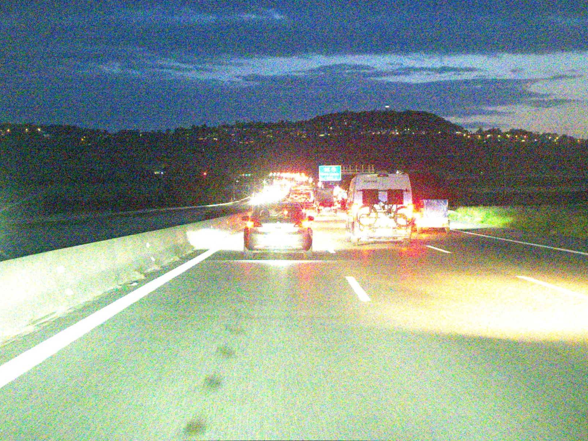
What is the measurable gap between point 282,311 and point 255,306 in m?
0.74

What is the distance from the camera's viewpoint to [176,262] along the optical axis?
29858 millimetres

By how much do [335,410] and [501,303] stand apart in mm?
9844

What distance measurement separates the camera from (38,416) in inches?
348

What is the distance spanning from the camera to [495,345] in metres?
13.3

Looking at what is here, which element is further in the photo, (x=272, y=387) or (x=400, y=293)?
(x=400, y=293)

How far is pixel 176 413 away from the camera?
8.96 meters

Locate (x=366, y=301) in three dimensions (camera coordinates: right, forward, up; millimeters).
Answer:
(1092, 18837, -1199)

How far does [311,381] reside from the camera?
10635 mm

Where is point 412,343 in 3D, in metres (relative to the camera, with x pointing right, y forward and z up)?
(1.27, 13.48, -1.31)

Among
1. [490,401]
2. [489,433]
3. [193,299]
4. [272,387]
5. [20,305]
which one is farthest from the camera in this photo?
[193,299]

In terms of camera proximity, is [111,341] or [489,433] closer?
[489,433]

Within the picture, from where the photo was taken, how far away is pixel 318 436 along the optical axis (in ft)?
27.0

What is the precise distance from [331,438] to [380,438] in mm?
322

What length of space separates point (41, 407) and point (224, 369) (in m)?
2.34

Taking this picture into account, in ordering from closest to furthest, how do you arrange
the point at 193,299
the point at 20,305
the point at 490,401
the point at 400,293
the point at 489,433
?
the point at 489,433, the point at 490,401, the point at 20,305, the point at 193,299, the point at 400,293

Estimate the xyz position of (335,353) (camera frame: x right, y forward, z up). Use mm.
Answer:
(405, 12417, -1302)

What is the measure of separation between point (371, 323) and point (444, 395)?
5556mm

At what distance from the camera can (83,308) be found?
56.8 feet

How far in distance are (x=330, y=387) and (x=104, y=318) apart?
617cm

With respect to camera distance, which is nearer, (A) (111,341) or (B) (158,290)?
(A) (111,341)

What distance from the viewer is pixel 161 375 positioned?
1082cm

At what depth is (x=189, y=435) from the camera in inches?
323
